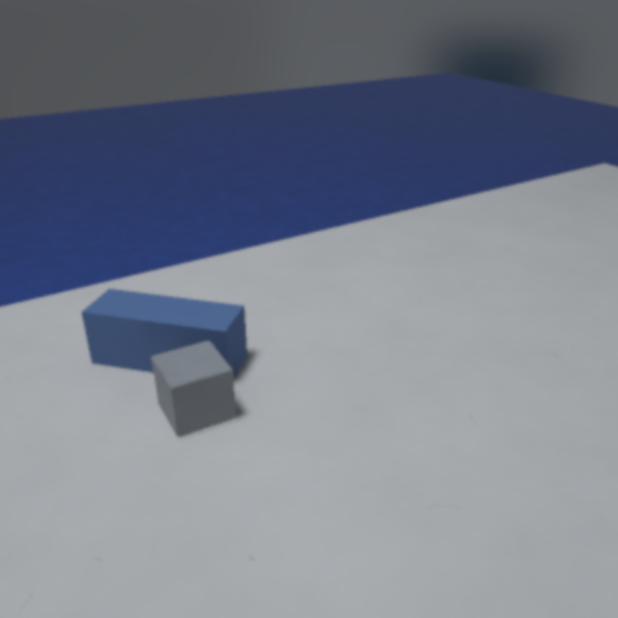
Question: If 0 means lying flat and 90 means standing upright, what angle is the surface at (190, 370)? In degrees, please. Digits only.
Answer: 1

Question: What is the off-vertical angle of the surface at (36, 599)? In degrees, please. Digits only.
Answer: 90

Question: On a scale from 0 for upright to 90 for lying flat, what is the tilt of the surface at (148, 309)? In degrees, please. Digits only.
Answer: 90

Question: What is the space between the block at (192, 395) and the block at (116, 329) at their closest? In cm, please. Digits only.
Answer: 0.5

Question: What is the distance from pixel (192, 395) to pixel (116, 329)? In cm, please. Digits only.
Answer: 9.0

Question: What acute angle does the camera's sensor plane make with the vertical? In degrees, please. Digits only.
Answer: 29

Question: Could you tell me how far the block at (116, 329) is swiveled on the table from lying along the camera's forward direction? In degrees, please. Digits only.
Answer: 75

